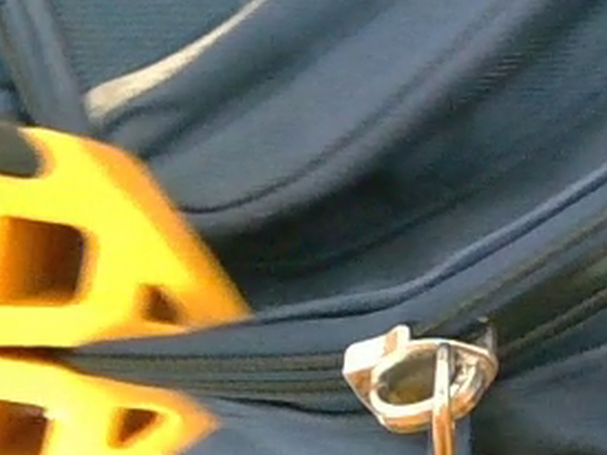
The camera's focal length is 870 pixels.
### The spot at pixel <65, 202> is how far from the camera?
The spot at pixel <65, 202> sits about 0.105 m away.

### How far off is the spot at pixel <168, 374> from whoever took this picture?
The depth is 0.109 m.

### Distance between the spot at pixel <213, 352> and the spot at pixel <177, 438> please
It comes to 0.013 m.

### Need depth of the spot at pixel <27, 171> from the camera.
The spot at pixel <27, 171> sits about 0.104 m away.

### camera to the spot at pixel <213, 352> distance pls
Roughly 0.108 m.

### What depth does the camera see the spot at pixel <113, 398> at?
Looks like 0.109 m.

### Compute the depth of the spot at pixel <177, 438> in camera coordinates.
The camera is 0.112 m from the spot at pixel <177, 438>.

